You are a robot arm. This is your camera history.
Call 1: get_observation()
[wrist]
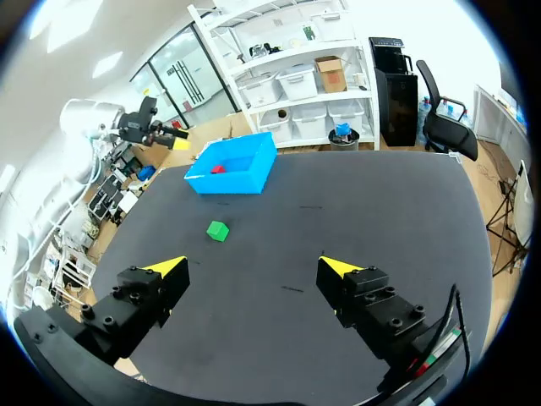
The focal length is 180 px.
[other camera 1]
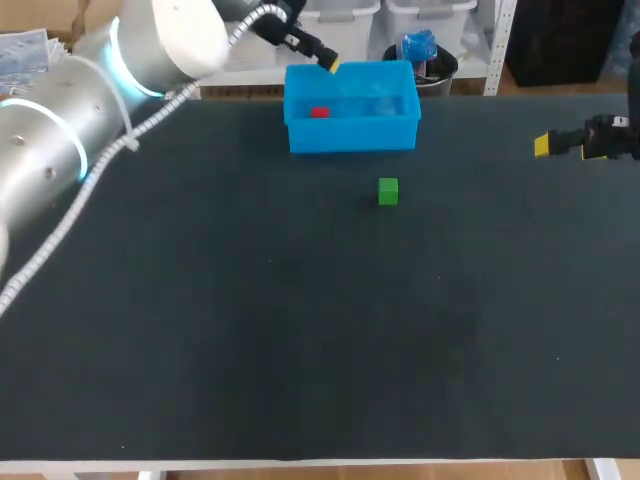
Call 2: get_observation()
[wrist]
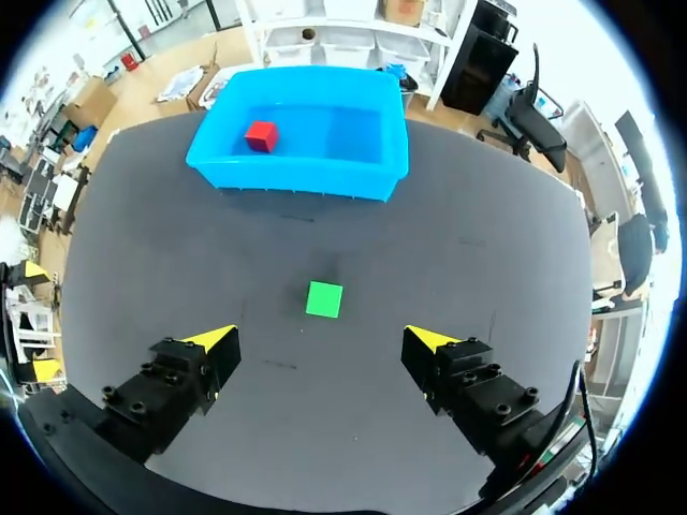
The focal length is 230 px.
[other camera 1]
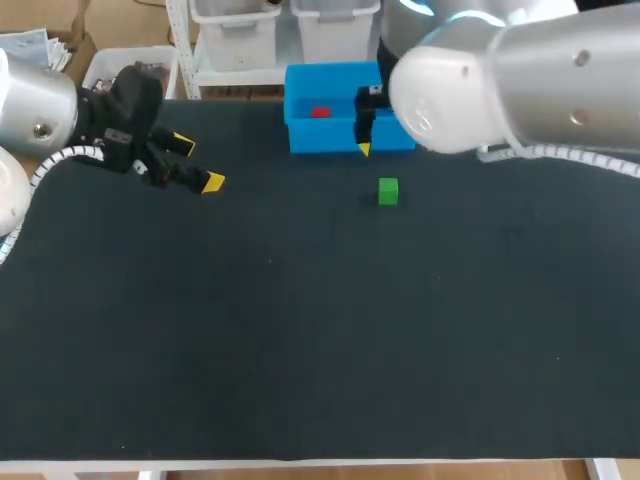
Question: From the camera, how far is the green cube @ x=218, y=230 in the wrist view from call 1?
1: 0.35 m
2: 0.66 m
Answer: 1

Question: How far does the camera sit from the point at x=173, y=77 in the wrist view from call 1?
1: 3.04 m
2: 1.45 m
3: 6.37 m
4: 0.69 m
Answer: 1

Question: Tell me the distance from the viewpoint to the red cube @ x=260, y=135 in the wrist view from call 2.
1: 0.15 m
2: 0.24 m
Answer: 2

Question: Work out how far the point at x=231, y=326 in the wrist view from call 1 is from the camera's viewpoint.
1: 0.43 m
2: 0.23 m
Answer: 2

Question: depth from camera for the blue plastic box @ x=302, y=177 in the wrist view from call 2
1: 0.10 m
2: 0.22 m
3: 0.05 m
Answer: 2

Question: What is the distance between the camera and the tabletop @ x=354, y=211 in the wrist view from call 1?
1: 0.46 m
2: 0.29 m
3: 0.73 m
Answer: 2

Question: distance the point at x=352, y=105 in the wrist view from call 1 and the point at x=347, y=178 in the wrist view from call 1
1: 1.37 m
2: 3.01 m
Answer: 1

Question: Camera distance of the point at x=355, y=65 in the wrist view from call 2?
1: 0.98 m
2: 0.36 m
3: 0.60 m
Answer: 1

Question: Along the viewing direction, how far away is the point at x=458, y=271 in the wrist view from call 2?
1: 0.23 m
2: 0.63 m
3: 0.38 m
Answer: 1

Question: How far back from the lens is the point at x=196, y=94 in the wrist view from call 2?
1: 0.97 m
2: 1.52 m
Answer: 1

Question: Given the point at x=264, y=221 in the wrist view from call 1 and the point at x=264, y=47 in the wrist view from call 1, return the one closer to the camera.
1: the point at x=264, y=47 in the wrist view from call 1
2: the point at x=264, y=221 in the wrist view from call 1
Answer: 2

